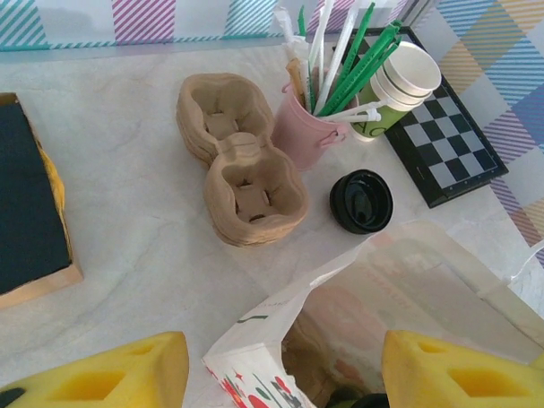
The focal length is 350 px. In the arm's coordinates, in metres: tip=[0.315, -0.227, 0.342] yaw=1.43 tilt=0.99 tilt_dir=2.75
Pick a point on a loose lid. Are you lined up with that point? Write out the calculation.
Loose lid: at (360, 201)
Going straight down, the gripper lands at: (174, 388)
Offset right in the image ≈ 0.224 m
Offset up in the image ≈ 0.244 m
Image right, in the arm's axes = (cos(yaw), sin(yaw)) = (cos(1.43), sin(1.43)) = (0.140, 0.990)
Image up, in the arm's axes = (-sin(yaw), cos(yaw)) = (-0.990, 0.140)
Move = offset right * image right + offset up * image up = 0.224 * (0.140, 0.990) + 0.244 * (-0.990, 0.140) = (-0.210, 0.256) m
Target = tip + move = (0.315, -0.227) + (-0.210, 0.256) = (0.105, 0.029) m
Distance to move = sqrt((-0.210)^2 + 0.256^2) = 0.331 m
Lined up (within 0.02 m)? 0.331 >= 0.02, so no
